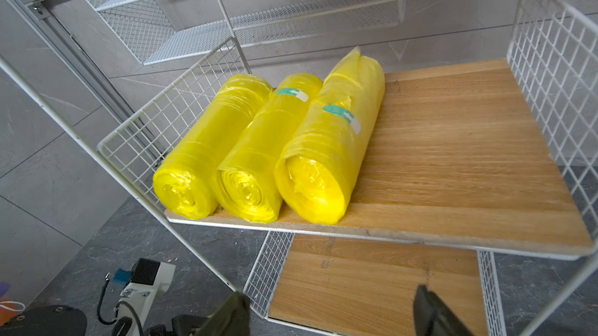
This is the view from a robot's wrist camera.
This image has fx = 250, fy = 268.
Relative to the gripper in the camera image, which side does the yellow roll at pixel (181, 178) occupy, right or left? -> left
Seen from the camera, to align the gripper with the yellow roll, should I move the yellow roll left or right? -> right
